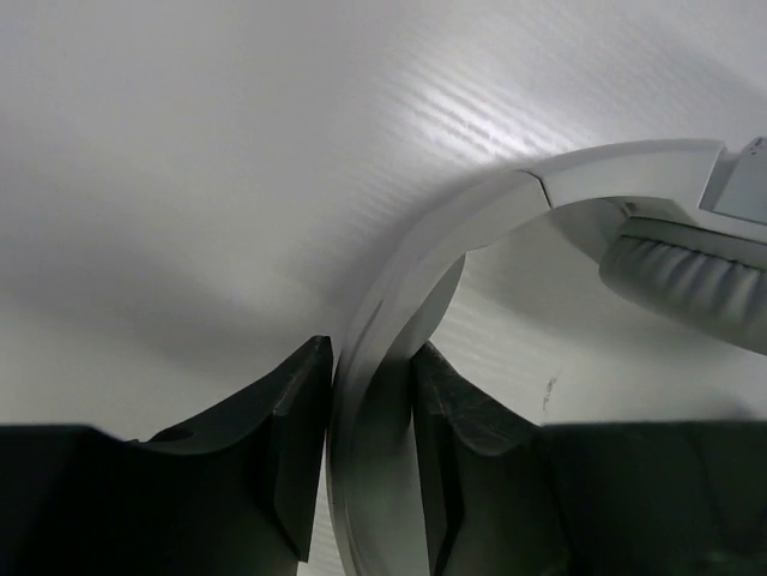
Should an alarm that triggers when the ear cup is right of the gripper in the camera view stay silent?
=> no
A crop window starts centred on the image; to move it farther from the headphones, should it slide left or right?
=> left
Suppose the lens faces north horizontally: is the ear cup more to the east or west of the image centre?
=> east
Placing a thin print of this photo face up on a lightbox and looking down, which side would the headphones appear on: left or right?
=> right
